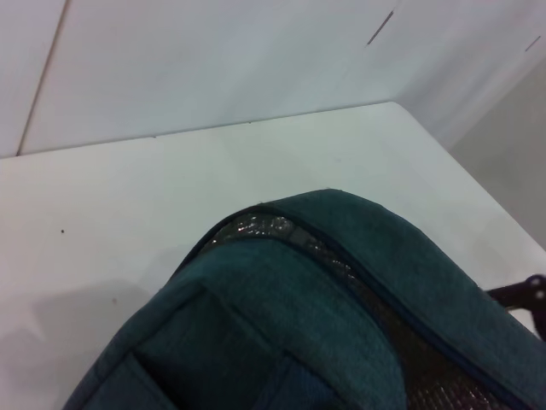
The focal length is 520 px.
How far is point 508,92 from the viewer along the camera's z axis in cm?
145.9

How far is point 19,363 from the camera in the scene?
0.920 ft

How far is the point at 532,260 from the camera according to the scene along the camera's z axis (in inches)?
28.18

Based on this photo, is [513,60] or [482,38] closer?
[482,38]

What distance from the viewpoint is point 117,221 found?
37.7 centimetres

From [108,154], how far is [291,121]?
0.25m

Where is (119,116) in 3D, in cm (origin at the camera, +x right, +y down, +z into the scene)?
(-11.4, -7.0, 40.4)

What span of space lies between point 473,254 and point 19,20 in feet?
1.80

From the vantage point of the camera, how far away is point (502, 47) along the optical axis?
990 mm

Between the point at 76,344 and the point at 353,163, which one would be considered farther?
the point at 353,163

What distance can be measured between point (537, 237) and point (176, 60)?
1433 mm

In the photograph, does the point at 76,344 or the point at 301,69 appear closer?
the point at 76,344

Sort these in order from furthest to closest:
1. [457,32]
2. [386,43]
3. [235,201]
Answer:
[457,32] → [386,43] → [235,201]

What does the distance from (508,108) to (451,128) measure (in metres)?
0.24

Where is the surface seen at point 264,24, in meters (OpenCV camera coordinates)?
(-0.003, -0.149, 0.426)

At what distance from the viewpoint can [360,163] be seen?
0.63 m

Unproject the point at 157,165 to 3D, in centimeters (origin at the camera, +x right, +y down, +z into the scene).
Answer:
(-9.2, -3.5, 43.7)

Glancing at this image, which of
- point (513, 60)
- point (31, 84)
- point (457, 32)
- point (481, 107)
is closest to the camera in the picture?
point (31, 84)

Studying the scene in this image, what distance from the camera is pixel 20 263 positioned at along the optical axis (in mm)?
317

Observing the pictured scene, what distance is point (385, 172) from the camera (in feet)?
2.15

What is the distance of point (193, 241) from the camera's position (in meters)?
0.41

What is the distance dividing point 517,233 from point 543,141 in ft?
2.75

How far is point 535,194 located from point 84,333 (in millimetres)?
1478
